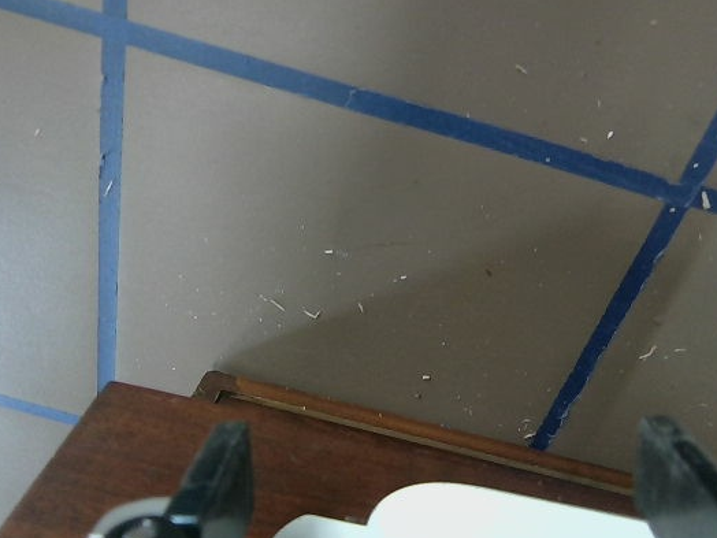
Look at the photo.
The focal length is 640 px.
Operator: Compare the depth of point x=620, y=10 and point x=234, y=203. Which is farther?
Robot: Point x=234, y=203
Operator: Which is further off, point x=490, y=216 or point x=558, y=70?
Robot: Point x=490, y=216
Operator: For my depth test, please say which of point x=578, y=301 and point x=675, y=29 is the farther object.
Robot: Point x=578, y=301
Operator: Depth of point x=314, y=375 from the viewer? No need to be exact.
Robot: 0.34 m
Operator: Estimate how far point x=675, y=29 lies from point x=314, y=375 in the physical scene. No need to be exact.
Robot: 0.23 m
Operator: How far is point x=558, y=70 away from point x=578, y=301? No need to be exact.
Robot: 0.11 m
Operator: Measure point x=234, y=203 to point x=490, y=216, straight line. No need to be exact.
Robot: 0.11 m
